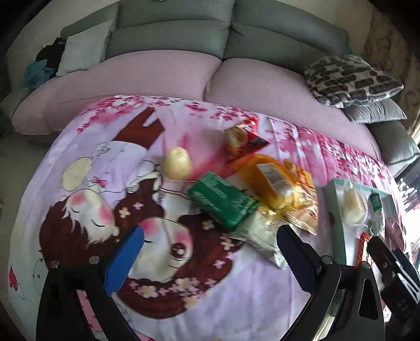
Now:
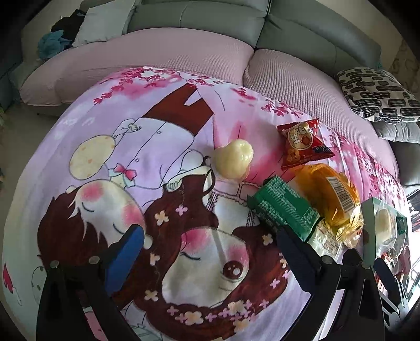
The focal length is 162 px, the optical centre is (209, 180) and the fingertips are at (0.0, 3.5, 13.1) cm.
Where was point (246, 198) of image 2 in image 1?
[188, 193]
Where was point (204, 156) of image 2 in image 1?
[156, 164]
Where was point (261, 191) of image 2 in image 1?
[195, 184]
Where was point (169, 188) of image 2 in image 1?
[130, 190]
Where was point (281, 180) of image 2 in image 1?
[212, 174]
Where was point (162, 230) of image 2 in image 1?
[125, 222]
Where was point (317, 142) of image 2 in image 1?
[252, 136]
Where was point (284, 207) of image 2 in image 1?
[214, 195]
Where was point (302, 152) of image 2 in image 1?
[240, 148]
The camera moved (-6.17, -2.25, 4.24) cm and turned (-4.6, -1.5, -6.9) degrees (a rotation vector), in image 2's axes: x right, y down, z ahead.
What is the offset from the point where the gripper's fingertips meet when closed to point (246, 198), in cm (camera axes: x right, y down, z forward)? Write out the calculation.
In image 1: (188, 193)
Lens distortion: small
With the camera's turn undone = (188, 193) rotated by (4.6, 1.5, 6.9) degrees = (192, 178)
Disparity in x = 192 - 246 = -54 px
Pixels from centre = 192 - 209 = -17 px
Depth = (focal length * move right - pixels from centre * move ahead) / disparity = (162 * (-6.17) - (-17) * 4.24) / (-54) = (-999.54 - (-72.08)) / (-54) = -927.46 / (-54) = 17.2 cm
Right of the camera ≈ 4.1 cm
Down from the camera ≈ 2.0 cm
From the fingertips = (right, down, depth) - fingertips = (4.1, 2.0, 17.2) - (0.0, 3.5, 13.1) = (4.1, -1.5, 4.1) cm
Between the fingers? no
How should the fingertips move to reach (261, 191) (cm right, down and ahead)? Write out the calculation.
In image 1: (195, 184)
Lens distortion: small
With the camera's turn undone = (195, 184) rotated by (4.6, 1.5, 6.9) degrees = (200, 170)
Disparity in x = 200 - 261 = -61 px
Pixels from centre = 200 - 209 = -9 px
Depth = (focal length * move right - pixels from centre * move ahead) / disparity = (162 * (-6.17) - (-9) * 4.24) / (-61) = (-999.54 - (-38.16)) / (-61) = -961.38 / (-61) = 15.8 cm
Right of the camera = (x - centre x) * depth / focal length = (261 - 209) * 15.8 / 162 = 5.1 cm
Down from the camera = (y - centre y) * depth / focal length = (191 - 180) * 15.8 / 162 = 1.1 cm
From the fingertips = (right, down, depth) - fingertips = (5.1, 1.1, 15.8) - (0.0, 3.5, 13.1) = (5.1, -2.4, 2.7) cm
Between the fingers? no
